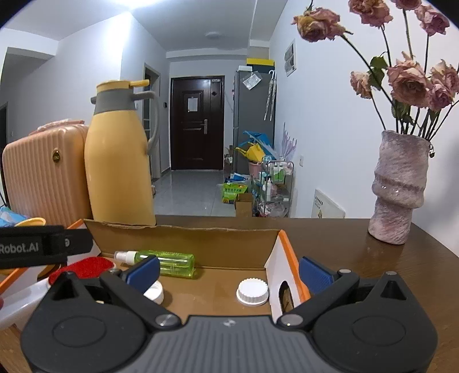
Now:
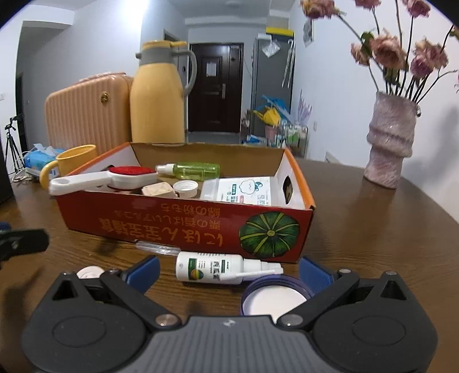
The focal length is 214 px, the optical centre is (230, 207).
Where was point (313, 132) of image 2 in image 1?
[300, 167]
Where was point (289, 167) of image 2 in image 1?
[287, 267]
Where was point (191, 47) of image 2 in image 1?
[173, 82]
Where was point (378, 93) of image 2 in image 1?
[386, 133]
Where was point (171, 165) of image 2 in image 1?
[133, 254]
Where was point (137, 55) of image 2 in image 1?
[92, 100]
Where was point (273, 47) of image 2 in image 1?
[254, 79]
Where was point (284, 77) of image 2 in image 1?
[266, 109]
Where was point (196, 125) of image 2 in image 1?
[179, 162]
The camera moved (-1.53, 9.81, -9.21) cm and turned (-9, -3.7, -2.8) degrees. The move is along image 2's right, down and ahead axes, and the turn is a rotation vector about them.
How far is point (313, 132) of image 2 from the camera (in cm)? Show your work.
In image 1: (300, 167)
Lens distortion: too large to triangulate
Depth ≈ 171.5 cm
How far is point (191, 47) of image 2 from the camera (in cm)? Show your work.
In image 1: (173, 82)
Lens distortion: too large to triangulate
Depth ≈ 364.1 cm
